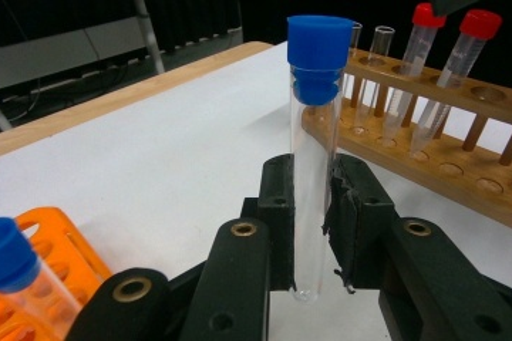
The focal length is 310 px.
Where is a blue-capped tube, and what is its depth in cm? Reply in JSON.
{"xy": [319, 33], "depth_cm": 6.2}
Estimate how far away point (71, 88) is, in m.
1.79
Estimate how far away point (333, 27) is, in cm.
6.2
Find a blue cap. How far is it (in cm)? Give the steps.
Position in the image: (9, 259)
Endpoints: (10, 219), (10, 291)
Span in pixels = 291 − 219 = 72 px
Physical span ≈ 2.2 cm
Distance = focal length × physical span / span in pixels = 310 × 2.2 / 72 = 9.5 cm
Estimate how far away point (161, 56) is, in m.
2.15
